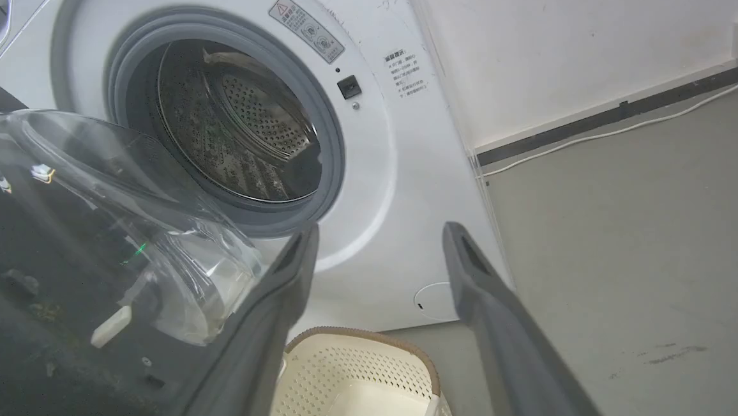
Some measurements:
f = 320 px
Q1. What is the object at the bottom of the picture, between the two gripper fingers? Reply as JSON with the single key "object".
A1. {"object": "cream laundry basket"}

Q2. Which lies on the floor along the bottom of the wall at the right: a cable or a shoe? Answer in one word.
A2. Cable

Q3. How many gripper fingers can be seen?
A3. Two fingers

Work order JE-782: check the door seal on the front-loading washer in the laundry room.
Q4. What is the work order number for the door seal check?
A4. JE-782

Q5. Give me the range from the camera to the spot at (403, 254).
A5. approximately 49.0 centimeters

